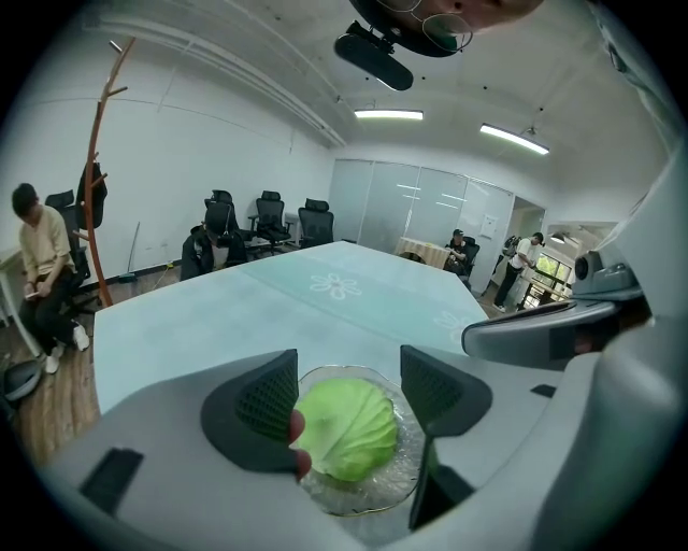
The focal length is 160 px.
Who is nearer to the camera, the spot at [441, 146] or the spot at [344, 319]?
the spot at [344, 319]
Who is nearer to the camera, the spot at [301, 127] or the spot at [373, 180]?
the spot at [301, 127]
Who is nearer to the camera, the spot at [467, 257] or the spot at [241, 227]?
the spot at [241, 227]
Compute the depth of the spot at [281, 226] in camera coordinates.
2.46 m
What distance separates the spot at [373, 180] from the spot at [467, 257]?
2.52 m
I'm wondering how far the spot at [344, 319] is from the spot at [301, 127].
3.69 m
